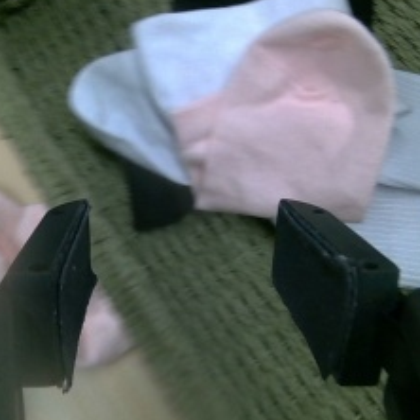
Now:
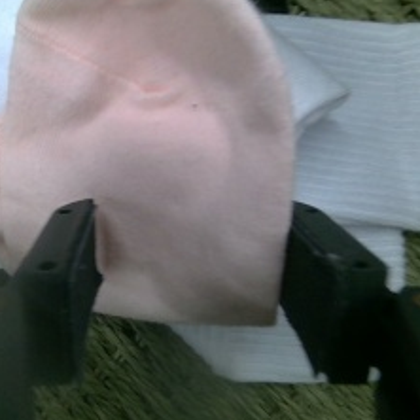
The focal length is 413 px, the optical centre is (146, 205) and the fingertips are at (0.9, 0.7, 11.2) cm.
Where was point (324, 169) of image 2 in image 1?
[389, 153]
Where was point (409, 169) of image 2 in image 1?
out of view
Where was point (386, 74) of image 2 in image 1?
out of view
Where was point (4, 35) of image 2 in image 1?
[226, 51]
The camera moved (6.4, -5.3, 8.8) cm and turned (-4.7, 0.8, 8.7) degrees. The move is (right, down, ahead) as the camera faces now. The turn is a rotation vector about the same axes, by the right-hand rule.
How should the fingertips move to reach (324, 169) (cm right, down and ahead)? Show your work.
Match in image 1: (389, 153)
Lens distortion: small
With the camera's turn undone = (389, 153) rotated by (4.7, -0.8, -8.7) degrees = (372, 83)
Shift in y = 83 - 169 = -86 px
Pixels from centre = 83 - 205 = -122 px
Depth = (focal length * move down - pixels from centre * move ahead) / shift = (413 * (-5.3) - (-122) * 8.8) / (-86) = (-2188.9 - (-1073.6)) / (-86) = -1115.3 / (-86) = 13.0 cm
Right of the camera = (x - centre x) * depth / focal length = (324 - 146) * 13.0 / 413 = 5.6 cm
Down from the camera = (y - centre y) * depth / focal length = (169 - 205) * 13.0 / 413 = -1.1 cm
From the fingertips = (right, down, depth) - fingertips = (5.6, -1.1, 13.0) - (0.9, 0.7, 11.2) = (4.7, -1.8, 1.8) cm
If I closed now, would that point be between the fingertips? no
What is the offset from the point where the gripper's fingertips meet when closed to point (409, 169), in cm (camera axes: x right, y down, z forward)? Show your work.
Match in image 1: out of view, so can't triangulate
Depth ~ 12.8 cm
Right of the camera = (x - centre x) * depth / focal length = (409 - 146) * 12.8 / 413 = 8.2 cm
Down from the camera = (y - centre y) * depth / focal length = (169 - 205) * 12.8 / 413 = -1.1 cm
From the fingertips = (right, down, depth) - fingertips = (8.2, -1.1, 12.8) - (0.9, 0.7, 11.2) = (7.3, -1.8, 1.6) cm
If I closed now, would that point be between the fingertips? no
